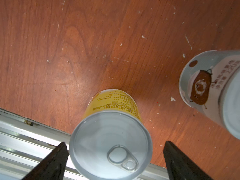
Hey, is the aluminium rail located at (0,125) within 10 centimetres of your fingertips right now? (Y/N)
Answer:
N
